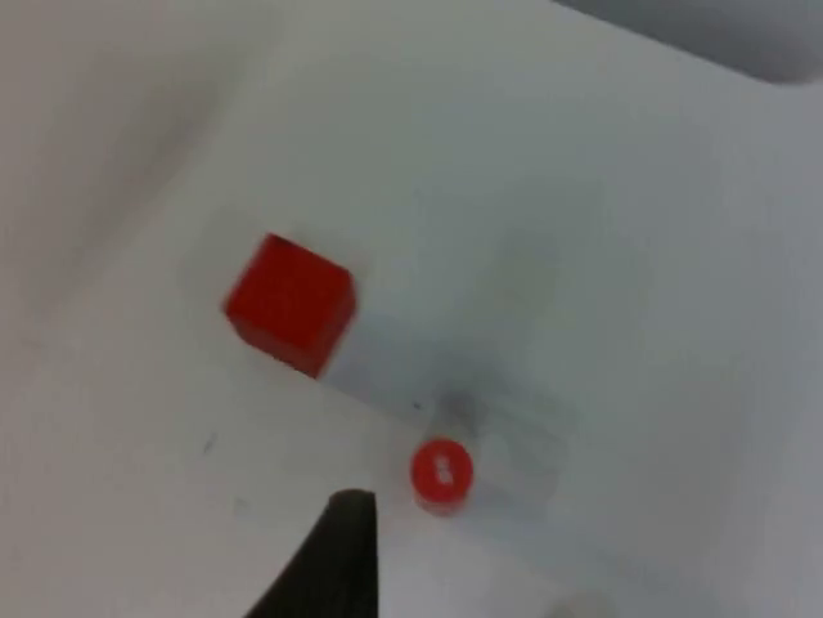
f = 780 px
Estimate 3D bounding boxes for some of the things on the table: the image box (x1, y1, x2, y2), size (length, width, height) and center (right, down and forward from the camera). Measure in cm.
red cube: [224, 234, 356, 377], [5.4, 5.2, 4.8], [-6.1, 0.3, 41.6] cm

